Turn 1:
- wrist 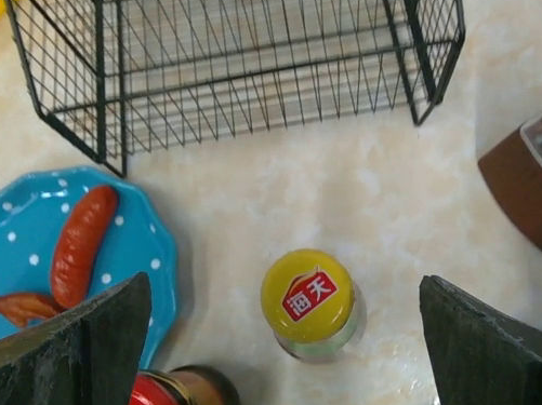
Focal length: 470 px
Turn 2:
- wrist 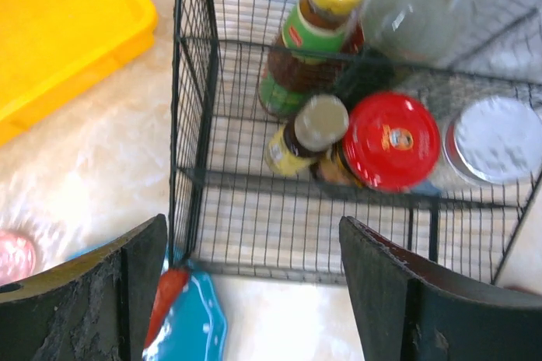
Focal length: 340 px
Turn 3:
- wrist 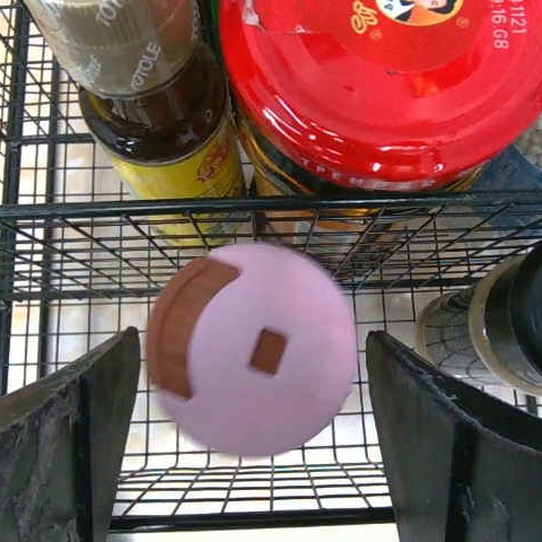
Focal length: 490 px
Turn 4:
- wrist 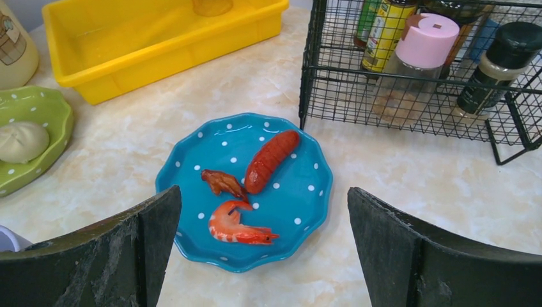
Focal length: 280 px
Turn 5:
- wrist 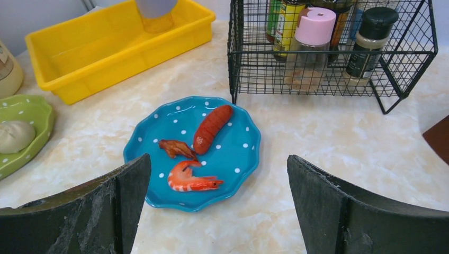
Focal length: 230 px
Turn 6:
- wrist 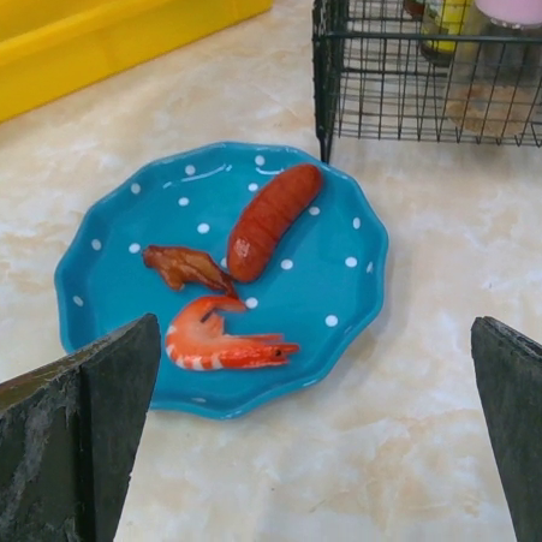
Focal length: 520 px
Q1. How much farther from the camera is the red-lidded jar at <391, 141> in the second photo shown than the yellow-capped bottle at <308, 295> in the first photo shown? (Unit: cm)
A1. 6

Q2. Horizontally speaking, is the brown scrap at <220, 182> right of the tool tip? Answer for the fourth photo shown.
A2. no

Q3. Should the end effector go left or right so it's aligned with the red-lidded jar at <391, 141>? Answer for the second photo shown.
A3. right

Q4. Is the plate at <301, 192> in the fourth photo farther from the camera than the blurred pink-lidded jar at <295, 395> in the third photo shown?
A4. yes

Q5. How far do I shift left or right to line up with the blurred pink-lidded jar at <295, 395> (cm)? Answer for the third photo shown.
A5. right: 1

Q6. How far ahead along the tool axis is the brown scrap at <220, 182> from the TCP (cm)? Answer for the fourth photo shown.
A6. 9

